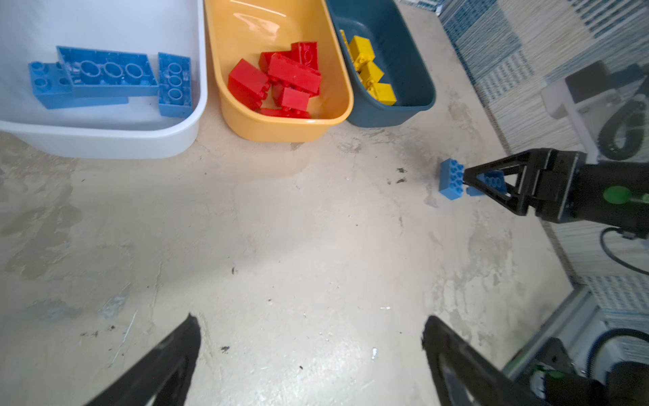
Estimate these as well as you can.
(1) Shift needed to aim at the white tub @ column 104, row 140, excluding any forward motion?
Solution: It needs 160 millimeters left and 44 millimeters up.
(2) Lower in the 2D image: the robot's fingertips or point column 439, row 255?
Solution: In the 2D image, the robot's fingertips appear lower than point column 439, row 255.
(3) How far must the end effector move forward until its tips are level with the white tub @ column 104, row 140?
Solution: Around 118 millimeters forward.
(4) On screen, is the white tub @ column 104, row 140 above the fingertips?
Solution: Yes.
